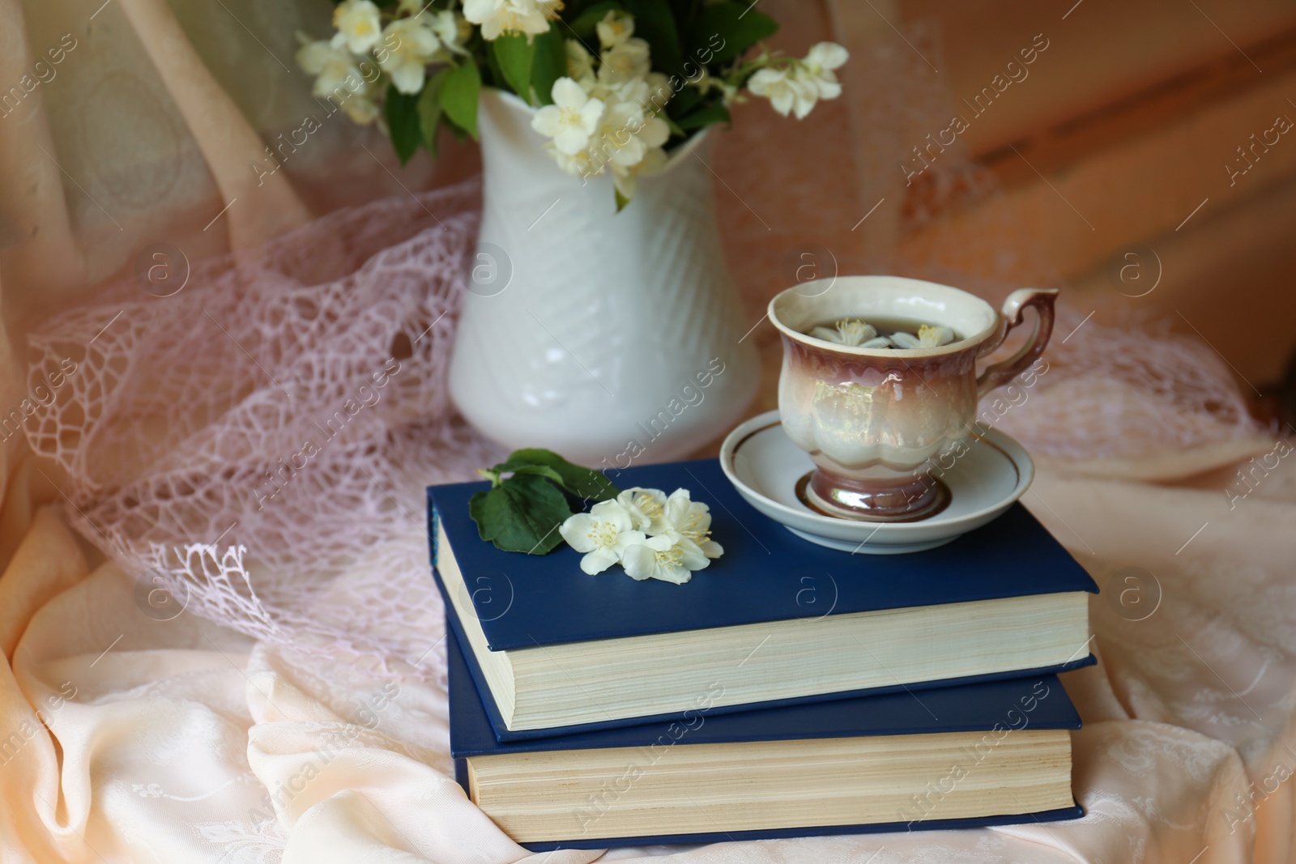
### Give me the direct distance from the stack of two books at (760, 683) to the flower sprig on book at (593, 533). (Unit: cm)
7.8

### How far back from the lens is the flower sprig on book at (593, 533)? (Unit: cm)
58.4

### Which of the surface at (662, 34) and the blue hardcover book at (749, 615) is at the greater distance from the camera?
surface at (662, 34)

